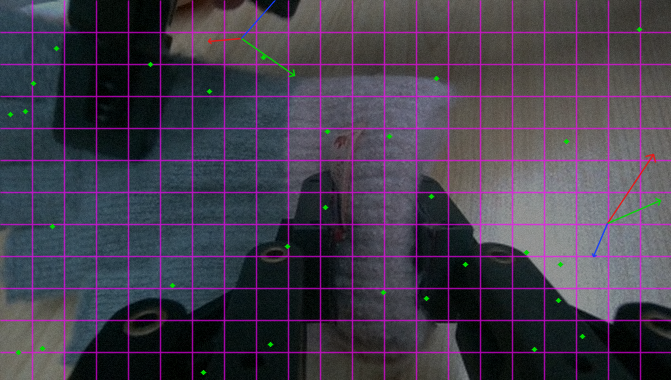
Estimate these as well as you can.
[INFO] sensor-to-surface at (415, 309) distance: 80 millimetres
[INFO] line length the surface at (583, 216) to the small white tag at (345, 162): 90 millimetres
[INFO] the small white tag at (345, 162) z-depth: 99 millimetres
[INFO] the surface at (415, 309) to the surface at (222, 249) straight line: 59 millimetres
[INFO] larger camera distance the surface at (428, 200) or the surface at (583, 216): the surface at (583, 216)
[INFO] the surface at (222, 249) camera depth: 105 millimetres
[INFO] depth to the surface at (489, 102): 154 millimetres
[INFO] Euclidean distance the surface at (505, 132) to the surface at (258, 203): 106 millimetres
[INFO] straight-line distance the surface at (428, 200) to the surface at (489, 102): 91 millimetres
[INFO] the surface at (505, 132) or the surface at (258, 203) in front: the surface at (258, 203)
